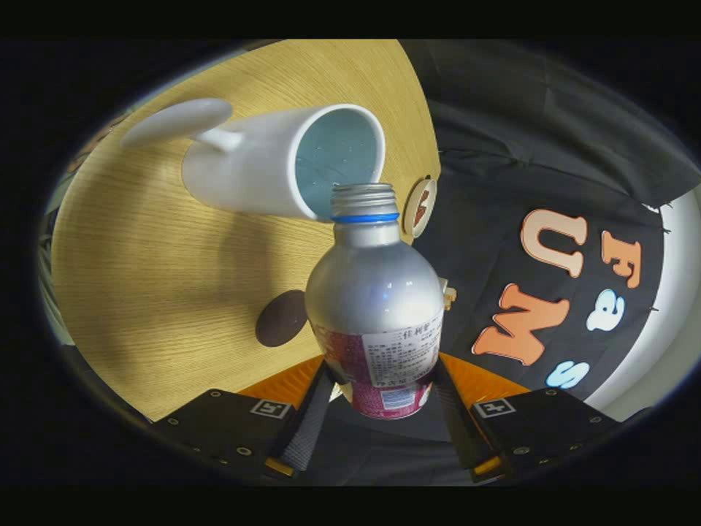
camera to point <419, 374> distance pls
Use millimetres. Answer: 111 millimeters
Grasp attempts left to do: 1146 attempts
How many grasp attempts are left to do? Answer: 1146 attempts
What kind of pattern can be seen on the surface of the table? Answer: Wood grain
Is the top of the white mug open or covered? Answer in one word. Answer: Open
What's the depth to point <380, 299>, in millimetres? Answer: 91 millimeters
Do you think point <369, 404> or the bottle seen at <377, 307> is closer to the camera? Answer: the bottle seen at <377, 307>
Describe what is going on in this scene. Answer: A gripper with black and orange fingers holds a silver bottle with a printed label in front of a light wooden table. A white mug with a handle and a dark oval item are on the table. Beside the table is black fabric with orange and pale blue letters on it.
